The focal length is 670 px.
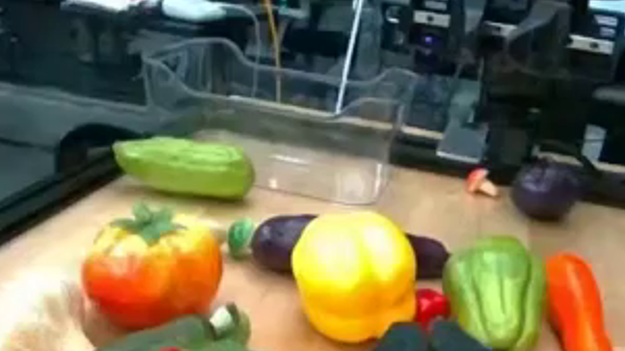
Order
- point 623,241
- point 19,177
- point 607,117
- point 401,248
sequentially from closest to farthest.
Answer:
point 401,248 → point 623,241 → point 607,117 → point 19,177

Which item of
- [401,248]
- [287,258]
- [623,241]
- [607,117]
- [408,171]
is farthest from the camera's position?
[607,117]

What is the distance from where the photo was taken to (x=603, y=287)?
0.529 metres

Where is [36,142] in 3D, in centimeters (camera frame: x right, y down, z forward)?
(-131.3, -15.1, 334.7)

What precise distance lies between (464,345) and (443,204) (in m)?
0.598

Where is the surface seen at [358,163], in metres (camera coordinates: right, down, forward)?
(0.044, -0.011, 0.630)

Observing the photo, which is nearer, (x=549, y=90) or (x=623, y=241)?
(x=623, y=241)

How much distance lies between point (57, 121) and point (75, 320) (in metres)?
3.385

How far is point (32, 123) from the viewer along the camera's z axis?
353.3 cm

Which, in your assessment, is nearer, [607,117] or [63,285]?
[63,285]

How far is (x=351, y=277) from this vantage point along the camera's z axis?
0.397 meters

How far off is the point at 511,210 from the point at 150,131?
37.0 cm

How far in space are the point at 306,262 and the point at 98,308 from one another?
127mm

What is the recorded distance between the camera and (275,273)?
0.502m

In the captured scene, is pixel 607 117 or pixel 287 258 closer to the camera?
pixel 287 258

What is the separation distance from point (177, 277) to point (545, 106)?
0.477 meters

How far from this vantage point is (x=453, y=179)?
2.456 ft

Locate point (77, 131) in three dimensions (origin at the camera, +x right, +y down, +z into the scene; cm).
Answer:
(-22.1, -4.0, 66.2)

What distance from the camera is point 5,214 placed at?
1.712 feet

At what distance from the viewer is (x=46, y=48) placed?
374.1 cm

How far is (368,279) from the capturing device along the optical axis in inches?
15.61

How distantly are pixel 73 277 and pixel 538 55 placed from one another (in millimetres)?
393

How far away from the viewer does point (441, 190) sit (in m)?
0.715
